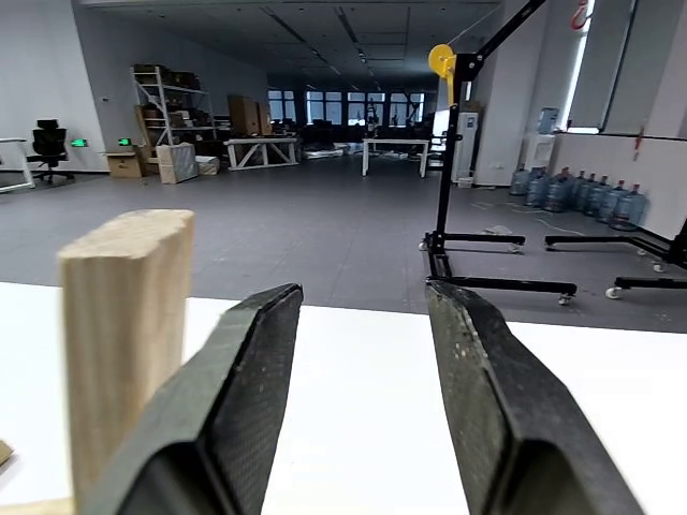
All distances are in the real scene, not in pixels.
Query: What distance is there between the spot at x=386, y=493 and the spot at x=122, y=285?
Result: About 25.3 centimetres.
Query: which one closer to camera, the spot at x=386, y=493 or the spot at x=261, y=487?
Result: The spot at x=261, y=487.
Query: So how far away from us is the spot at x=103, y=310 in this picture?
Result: About 8.8 centimetres.
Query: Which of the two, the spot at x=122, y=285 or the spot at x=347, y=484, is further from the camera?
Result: The spot at x=347, y=484.
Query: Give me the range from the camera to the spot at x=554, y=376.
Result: About 6.0 centimetres.
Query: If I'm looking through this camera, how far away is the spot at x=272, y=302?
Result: About 8.1 centimetres.
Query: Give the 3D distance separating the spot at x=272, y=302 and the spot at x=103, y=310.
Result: About 4.8 centimetres.
